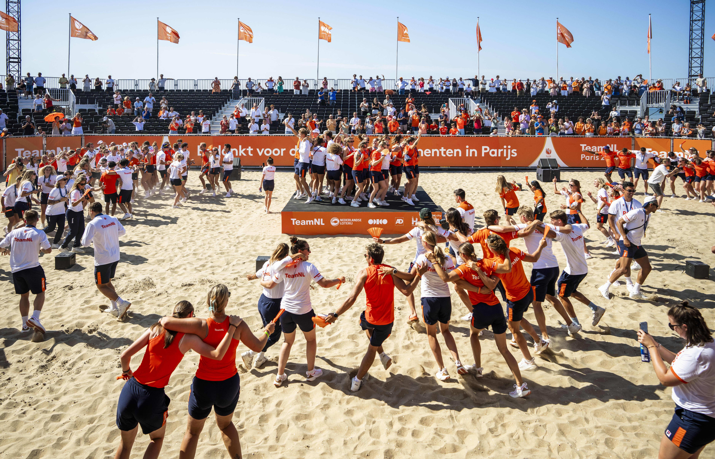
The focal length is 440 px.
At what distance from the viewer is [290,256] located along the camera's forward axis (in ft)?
16.0

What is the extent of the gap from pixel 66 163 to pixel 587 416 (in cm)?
1591

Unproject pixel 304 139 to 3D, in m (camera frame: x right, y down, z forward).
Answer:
(-1.36, -2.29, 11.33)

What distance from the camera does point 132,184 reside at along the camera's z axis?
39.7 feet

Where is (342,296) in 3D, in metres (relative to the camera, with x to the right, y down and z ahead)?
(-0.25, 1.09, 7.25)

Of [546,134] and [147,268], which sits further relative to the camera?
[546,134]

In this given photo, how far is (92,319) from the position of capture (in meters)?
6.51

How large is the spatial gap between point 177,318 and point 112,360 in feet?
8.85

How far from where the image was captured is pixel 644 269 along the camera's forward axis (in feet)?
23.2

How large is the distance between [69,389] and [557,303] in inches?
238

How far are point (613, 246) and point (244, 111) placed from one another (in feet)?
65.1

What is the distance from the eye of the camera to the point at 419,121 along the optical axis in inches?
872

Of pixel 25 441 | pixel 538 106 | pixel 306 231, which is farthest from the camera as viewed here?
pixel 538 106

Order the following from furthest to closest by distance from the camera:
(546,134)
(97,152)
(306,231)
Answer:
(546,134), (97,152), (306,231)

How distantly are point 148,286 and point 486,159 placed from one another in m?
15.7

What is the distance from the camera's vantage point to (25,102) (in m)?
24.4

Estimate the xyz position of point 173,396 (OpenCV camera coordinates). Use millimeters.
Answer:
(-2010, 1819, 4836)

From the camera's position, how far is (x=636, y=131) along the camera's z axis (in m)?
20.8

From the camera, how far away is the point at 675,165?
15.5m

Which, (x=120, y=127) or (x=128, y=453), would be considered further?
(x=120, y=127)

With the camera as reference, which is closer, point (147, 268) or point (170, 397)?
point (170, 397)

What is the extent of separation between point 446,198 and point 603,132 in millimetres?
11912

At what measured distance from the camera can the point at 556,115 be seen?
78.8 ft
